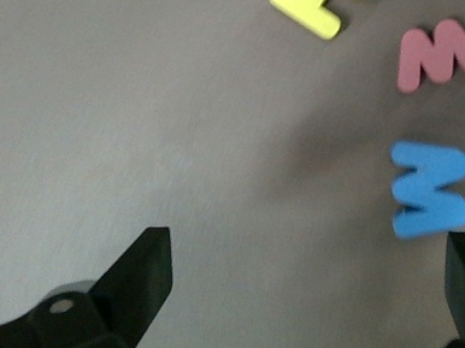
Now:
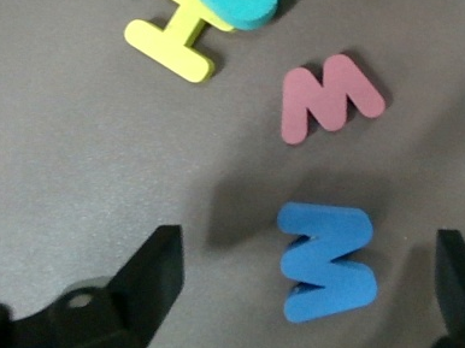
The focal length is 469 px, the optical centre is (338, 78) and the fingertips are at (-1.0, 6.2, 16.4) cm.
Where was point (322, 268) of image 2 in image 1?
[425, 195]
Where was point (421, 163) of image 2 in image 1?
out of view
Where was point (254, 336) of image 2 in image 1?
[365, 249]
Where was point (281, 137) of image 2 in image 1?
[397, 87]
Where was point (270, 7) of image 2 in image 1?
out of view
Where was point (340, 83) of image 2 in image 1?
[448, 44]
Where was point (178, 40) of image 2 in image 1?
[315, 2]
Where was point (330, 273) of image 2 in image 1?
[432, 200]
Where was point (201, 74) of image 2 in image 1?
[331, 31]
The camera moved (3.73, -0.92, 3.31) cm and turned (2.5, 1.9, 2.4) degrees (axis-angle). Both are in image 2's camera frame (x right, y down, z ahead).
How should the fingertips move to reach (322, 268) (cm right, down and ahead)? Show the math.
Same point in image 1: (425, 195)
Lens distortion: small
Without the rotation = (425, 195) rotated by (-2.5, -1.9, -2.4) degrees = (415, 213)
Parallax in x = 415 − 322 = 93 px
Pixels from centre = 415 − 338 = 77 px
Depth = (focal length × move right − pixels from centre × move ahead) / parallax = (469 × 3.73 − 77 × 3.31) / 93 = (1749.37 − 254.87) / 93 = 1494.5 / 93 = 16.1 cm
Right of the camera = (x − centre x) × depth / focal length = (322 − 338) × 16.1 / 469 = -0.5 cm
Down from the camera = (y − centre y) × depth / focal length = (268 − 78) × 16.1 / 469 = 6.5 cm
Offset = (right, down, depth) − fingertips = (-0.5, 6.5, 16.1) − (-1.0, 6.2, 16.4) = (0.5, 0.3, -0.3) cm
Is that point where the fingertips would close? yes
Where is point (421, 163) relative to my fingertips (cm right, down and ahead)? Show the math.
Same point in image 1: out of view, so can't triangulate
Estimated depth ≈ 16.2 cm
Right of the camera = (x − centre x) × depth / focal length = (421 − 338) × 16.2 / 469 = 2.9 cm
Down from the camera = (y − centre y) × depth / focal length = (163 − 78) × 16.2 / 469 = 2.9 cm
Offset = (right, down, depth) − fingertips = (2.9, 2.9, 16.2) − (-1.0, 6.2, 16.4) = (3.9, -3.3, -0.2) cm
Is that point where the fingertips would close? no
